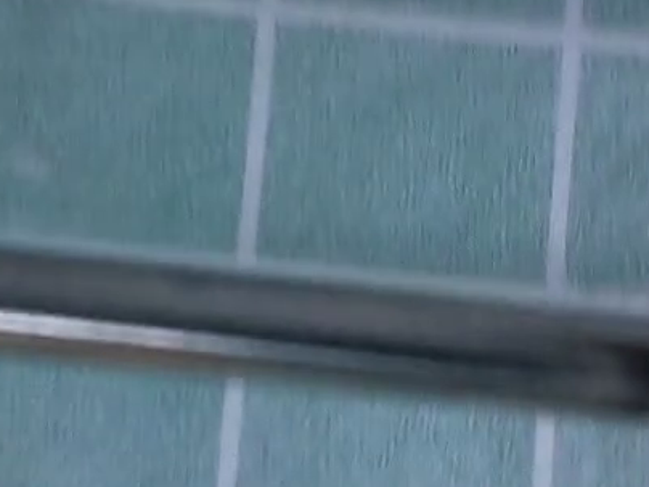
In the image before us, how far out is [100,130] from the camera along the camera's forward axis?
0.222m

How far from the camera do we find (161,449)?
0.217 m

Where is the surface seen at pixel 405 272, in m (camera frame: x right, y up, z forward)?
(0.012, -0.004, 0.225)

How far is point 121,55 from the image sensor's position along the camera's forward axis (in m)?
0.224

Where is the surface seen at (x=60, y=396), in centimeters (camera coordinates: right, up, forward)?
(-4.0, -2.3, 21.6)

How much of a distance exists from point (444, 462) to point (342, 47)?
66 mm

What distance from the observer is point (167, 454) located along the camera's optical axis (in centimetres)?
21.7

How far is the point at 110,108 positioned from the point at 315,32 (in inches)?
1.35

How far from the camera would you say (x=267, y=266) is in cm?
22.2

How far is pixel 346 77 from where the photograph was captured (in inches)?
8.97

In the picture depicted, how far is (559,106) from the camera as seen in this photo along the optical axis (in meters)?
0.232

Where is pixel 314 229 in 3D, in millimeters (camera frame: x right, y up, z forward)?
(-2, 2, 224)

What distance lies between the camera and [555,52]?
233mm

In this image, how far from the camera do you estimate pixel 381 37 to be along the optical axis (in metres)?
0.229
